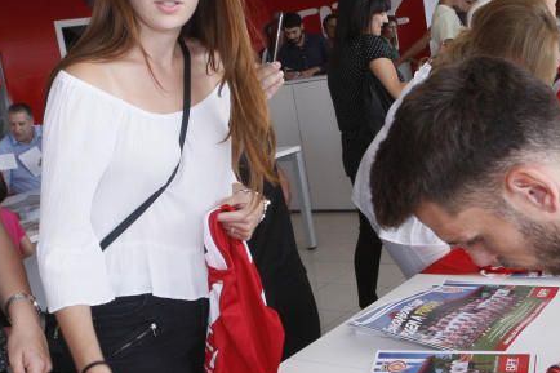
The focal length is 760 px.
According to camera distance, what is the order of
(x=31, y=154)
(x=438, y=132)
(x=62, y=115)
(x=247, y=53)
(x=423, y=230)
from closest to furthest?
(x=438, y=132)
(x=62, y=115)
(x=247, y=53)
(x=423, y=230)
(x=31, y=154)

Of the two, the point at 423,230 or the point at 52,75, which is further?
the point at 423,230

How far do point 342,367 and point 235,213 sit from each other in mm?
375

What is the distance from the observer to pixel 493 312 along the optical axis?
63.1 inches

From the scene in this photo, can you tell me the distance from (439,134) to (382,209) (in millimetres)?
142

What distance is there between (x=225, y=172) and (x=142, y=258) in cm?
24

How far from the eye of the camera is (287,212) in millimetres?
1734

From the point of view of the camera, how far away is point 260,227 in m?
1.57

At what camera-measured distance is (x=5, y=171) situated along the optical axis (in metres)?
5.49

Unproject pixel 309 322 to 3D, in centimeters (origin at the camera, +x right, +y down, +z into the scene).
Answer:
(6, 31, 170)

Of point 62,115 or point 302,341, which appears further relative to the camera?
point 302,341

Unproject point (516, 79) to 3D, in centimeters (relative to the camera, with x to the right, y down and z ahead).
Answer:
(29, -13, 94)

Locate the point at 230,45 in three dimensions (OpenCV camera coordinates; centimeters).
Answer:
(-10, -27, 149)

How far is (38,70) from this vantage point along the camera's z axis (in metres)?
9.73

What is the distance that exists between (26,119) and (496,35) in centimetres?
471

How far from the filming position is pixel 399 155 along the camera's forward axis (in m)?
0.97

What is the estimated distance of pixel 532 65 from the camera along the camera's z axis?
6.38 ft

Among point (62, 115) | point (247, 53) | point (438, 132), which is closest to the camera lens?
point (438, 132)

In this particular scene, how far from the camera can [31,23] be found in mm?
9645

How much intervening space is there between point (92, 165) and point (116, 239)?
141mm

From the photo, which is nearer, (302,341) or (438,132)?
(438,132)

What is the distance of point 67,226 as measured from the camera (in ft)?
4.04

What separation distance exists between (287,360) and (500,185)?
75 cm
